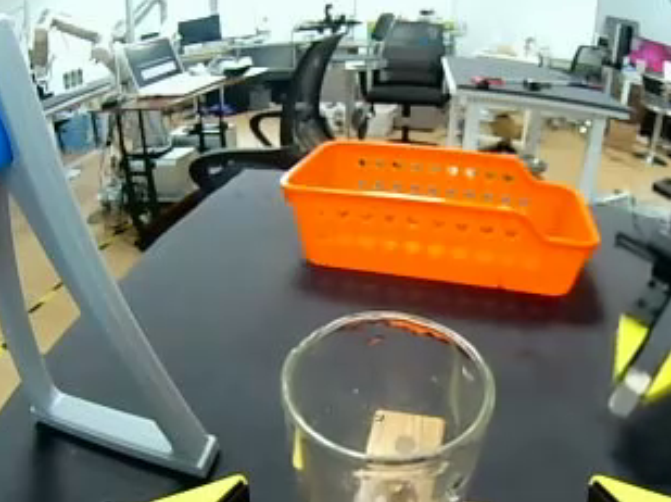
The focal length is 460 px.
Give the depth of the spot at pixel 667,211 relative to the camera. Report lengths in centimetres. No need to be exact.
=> 209 centimetres
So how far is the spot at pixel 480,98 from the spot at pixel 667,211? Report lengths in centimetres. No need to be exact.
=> 145 centimetres
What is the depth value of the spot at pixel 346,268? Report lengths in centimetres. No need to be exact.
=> 45 centimetres
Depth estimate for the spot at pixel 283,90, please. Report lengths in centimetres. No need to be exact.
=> 488 centimetres
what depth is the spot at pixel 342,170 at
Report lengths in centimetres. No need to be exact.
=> 54 centimetres
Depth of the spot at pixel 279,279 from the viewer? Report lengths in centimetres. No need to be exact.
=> 44 centimetres
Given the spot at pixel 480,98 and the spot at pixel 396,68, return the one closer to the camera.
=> the spot at pixel 480,98
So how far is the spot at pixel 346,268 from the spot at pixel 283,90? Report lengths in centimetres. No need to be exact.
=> 481 centimetres
